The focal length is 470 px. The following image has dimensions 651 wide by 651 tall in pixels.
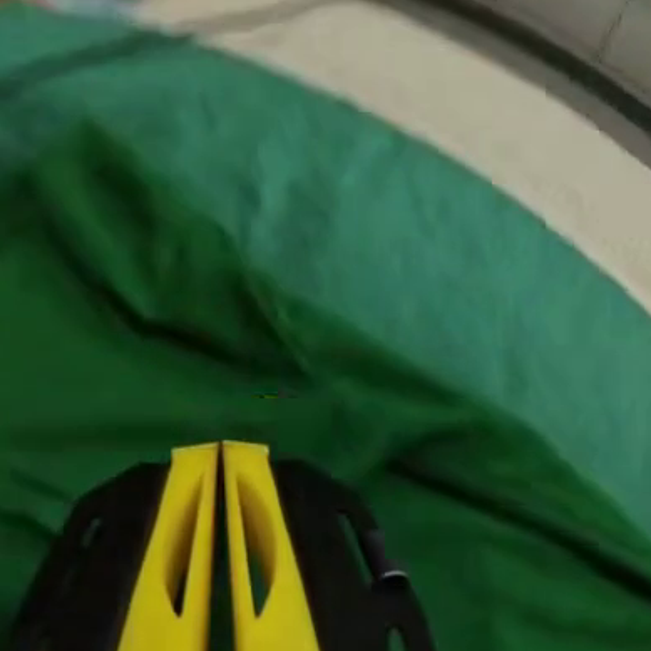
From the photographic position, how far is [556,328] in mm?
202

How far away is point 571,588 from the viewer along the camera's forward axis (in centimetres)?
14.7

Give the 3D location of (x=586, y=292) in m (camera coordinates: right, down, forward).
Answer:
(0.128, -0.022, 0.221)

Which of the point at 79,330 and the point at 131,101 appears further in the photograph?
the point at 131,101

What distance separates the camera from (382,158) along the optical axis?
236 millimetres

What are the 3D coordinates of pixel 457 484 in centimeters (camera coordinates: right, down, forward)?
(4.8, 5.2, 15.6)

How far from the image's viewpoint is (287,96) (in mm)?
253

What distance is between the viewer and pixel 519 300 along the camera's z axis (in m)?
0.205

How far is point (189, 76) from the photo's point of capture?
253 mm

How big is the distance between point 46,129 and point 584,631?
1.085 ft

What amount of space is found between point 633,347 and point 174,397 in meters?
0.211

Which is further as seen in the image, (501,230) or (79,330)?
(501,230)

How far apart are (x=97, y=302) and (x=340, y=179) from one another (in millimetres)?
122

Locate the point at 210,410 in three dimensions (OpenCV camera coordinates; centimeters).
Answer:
(-3.6, 2.6, 14.5)

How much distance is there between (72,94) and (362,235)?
0.600ft

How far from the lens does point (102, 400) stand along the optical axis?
0.139 meters

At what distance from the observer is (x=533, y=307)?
0.671 ft

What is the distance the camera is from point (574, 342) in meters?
0.201

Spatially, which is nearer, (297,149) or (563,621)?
(563,621)

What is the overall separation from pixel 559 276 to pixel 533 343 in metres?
0.049

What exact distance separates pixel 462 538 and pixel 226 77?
0.259 m
